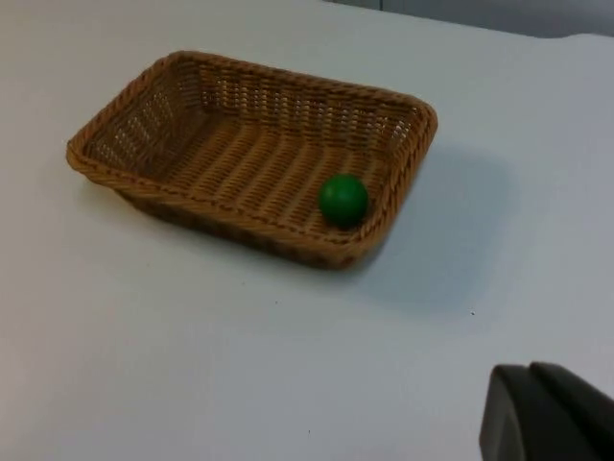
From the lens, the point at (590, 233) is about 0.497 m away.
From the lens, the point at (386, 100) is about 0.538 m away.
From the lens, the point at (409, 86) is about 0.650 m away.
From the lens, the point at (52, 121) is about 0.646 m away.
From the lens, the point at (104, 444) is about 0.401 m away.
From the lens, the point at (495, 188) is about 0.539 m away.
